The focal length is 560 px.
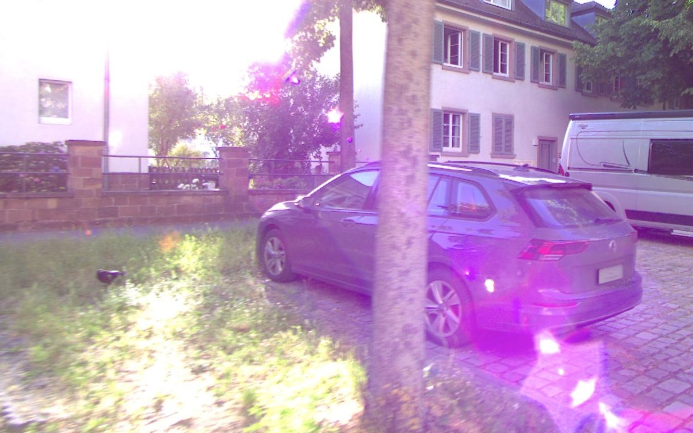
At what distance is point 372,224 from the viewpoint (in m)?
5.23

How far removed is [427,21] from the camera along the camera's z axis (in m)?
2.59

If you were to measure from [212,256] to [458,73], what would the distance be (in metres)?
13.7

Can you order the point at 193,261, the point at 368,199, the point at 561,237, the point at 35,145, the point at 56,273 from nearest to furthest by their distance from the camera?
the point at 561,237
the point at 368,199
the point at 56,273
the point at 193,261
the point at 35,145

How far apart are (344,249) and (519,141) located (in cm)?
1679

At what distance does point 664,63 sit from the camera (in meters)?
18.8

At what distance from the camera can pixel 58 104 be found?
1417cm

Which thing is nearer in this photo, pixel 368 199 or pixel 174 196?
pixel 368 199

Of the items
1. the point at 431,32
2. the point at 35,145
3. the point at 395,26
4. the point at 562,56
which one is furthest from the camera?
the point at 562,56

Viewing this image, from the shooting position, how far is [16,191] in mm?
12218

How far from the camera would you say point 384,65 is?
1699 centimetres

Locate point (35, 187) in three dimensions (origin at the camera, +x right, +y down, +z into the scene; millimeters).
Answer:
(-6687, -629, 12492)

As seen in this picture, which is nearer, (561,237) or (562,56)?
(561,237)

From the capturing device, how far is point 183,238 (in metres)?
8.37

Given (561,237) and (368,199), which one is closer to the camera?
(561,237)

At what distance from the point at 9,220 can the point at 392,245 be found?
7.88 m

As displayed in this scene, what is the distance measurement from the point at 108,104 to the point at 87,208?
4725 millimetres

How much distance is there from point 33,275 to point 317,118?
11307 mm

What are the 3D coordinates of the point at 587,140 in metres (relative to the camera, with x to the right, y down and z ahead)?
(5.13, -1.55, 11.46)

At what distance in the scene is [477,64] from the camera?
61.9ft

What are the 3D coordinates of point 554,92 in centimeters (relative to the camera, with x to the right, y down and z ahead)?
(847, -485, 2183)

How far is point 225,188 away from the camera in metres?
12.2

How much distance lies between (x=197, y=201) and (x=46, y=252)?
518cm
